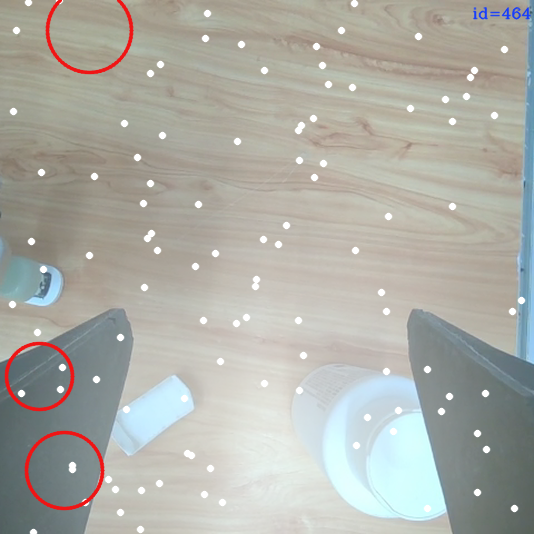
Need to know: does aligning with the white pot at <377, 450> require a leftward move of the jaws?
Nope
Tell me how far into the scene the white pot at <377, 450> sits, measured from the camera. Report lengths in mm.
I'd say 206 millimetres.
